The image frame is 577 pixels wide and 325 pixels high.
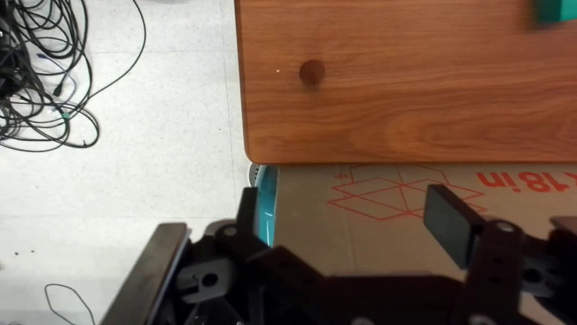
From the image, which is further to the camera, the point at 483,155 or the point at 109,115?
the point at 109,115

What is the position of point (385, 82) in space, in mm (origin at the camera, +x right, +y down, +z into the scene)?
(94, -78, 321)

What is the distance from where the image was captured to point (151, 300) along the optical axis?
0.265 ft

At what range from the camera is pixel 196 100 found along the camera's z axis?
1.115 meters

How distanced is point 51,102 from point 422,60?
1262 mm

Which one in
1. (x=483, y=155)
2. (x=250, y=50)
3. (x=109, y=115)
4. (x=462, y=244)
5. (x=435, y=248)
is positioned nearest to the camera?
(x=462, y=244)

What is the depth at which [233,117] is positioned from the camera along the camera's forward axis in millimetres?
1129

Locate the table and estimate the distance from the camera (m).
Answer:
[405,108], 0.329 m

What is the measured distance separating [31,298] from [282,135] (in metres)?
1.823

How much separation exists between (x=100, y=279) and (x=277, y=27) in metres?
1.571

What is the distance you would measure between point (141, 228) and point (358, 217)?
1232mm

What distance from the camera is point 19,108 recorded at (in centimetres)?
115.8

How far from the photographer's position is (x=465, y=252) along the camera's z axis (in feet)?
0.404

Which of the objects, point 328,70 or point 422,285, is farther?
point 328,70

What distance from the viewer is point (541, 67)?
307 millimetres

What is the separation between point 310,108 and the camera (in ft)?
1.098

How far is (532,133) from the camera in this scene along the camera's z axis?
33.1 cm

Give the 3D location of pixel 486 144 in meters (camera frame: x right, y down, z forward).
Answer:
(0.202, -0.019, 0.338)
